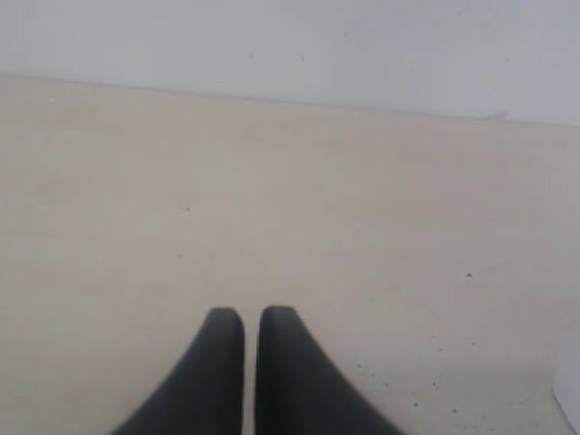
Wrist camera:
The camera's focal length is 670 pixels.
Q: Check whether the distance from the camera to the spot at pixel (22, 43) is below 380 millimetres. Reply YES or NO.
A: NO
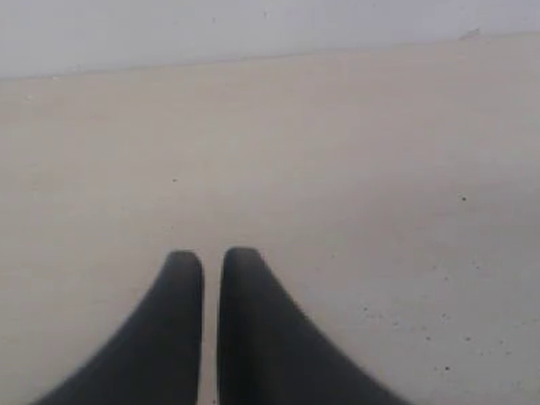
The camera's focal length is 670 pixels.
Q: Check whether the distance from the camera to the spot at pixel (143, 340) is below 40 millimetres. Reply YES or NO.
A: NO
